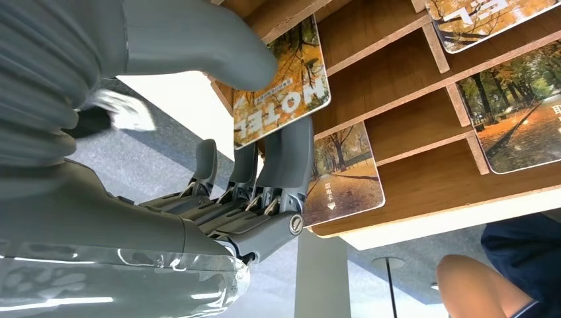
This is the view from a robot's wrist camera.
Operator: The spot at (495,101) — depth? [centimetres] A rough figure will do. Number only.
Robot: 13
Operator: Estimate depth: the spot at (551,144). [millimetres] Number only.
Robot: 118
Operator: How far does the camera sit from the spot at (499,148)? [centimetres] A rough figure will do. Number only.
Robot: 13
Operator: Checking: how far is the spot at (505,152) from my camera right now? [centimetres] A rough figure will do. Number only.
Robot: 13
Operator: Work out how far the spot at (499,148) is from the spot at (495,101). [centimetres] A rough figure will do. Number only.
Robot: 2
